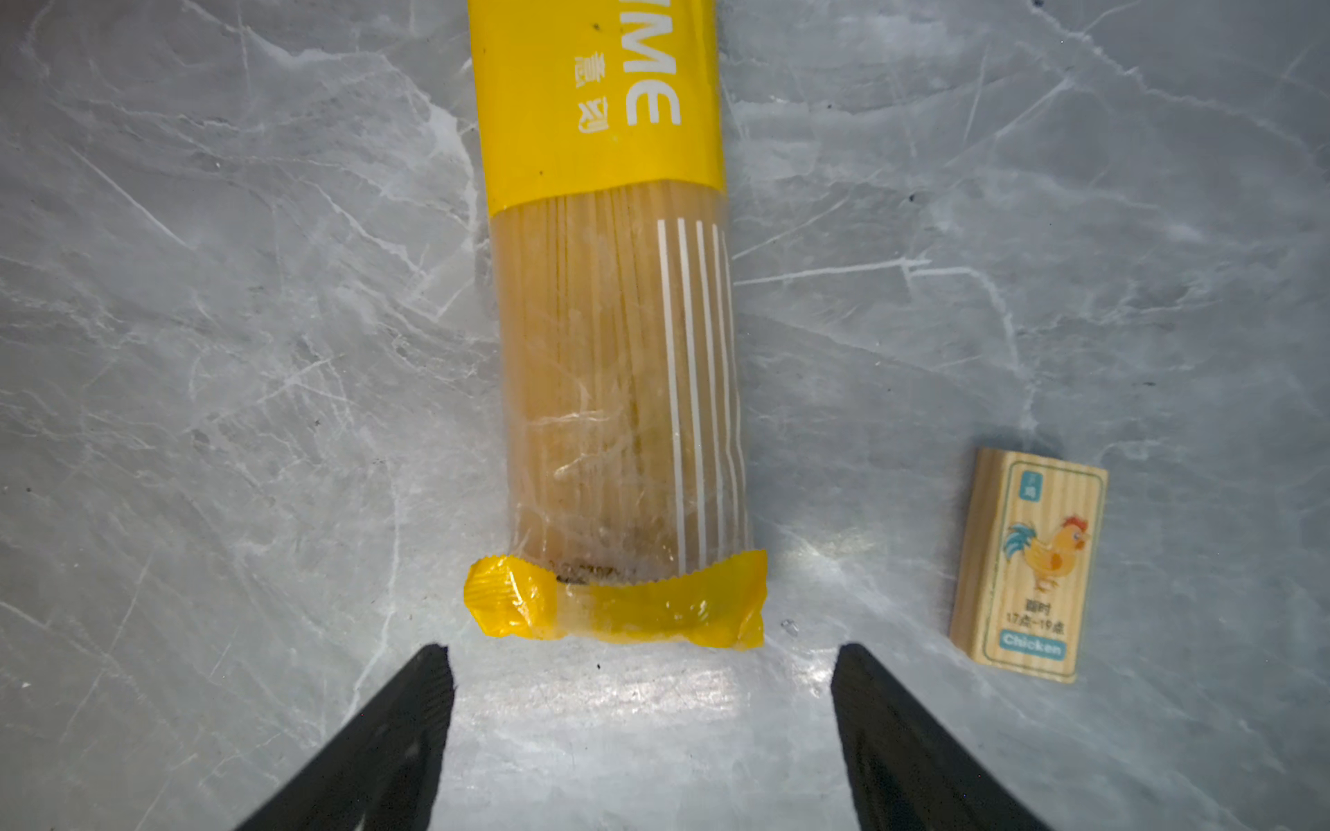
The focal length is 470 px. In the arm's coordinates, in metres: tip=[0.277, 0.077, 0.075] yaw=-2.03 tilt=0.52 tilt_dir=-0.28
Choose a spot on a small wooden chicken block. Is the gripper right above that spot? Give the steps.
Small wooden chicken block: pixel (1036, 500)
Where the gripper would land: (654, 614)
Error right in the image: about 0.111 m
Error up in the image: about 0.025 m
Image right, in the arm's axes = (cos(yaw), sin(yaw)) = (cos(-2.03), sin(-2.03)) = (-0.443, -0.896)
Image up, in the arm's axes = (-sin(yaw), cos(yaw)) = (0.896, -0.443)
Move = error right * image right + error up * image up = 0.111 * (-0.443, -0.896) + 0.025 * (0.896, -0.443) = (-0.027, -0.111) m
New position = tip + move = (0.277, 0.077) + (-0.027, -0.111) = (0.250, -0.034) m
Distance to move = sqrt((-0.027)^2 + (-0.111)^2) = 0.114 m
Lined up (within 0.02 m)? 0.114 >= 0.02, so no
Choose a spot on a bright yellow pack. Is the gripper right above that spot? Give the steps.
Bright yellow pack: pixel (630, 561)
Where the gripper would land: (654, 614)
Error right in the image: about -0.006 m
Error up in the image: about 0.013 m
Image right, in the arm's axes = (cos(yaw), sin(yaw)) = (cos(-2.03), sin(-2.03)) = (-0.443, -0.896)
Image up, in the arm's axes = (-sin(yaw), cos(yaw)) = (0.896, -0.443)
Move = error right * image right + error up * image up = -0.006 * (-0.443, -0.896) + 0.013 * (0.896, -0.443) = (0.014, 0.000) m
New position = tip + move = (0.277, 0.077) + (0.014, 0.000) = (0.291, 0.077) m
Distance to move = sqrt(0.014^2 + 0.000^2) = 0.014 m
Lined up (within 0.02 m)? 0.014 < 0.02, so yes
